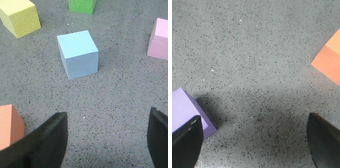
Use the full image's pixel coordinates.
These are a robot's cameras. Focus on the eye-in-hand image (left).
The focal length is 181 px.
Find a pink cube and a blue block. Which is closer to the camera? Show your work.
Pink cube: at (167, 39), depth: about 36.0 cm
Blue block: at (78, 53), depth: about 31.2 cm
Compare the depths: 31.2 < 36.0
Answer: blue block
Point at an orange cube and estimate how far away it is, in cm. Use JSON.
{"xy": [3, 125], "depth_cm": 22.8}
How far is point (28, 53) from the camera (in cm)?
38.3
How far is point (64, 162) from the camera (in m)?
0.266
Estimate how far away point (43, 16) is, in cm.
45.9
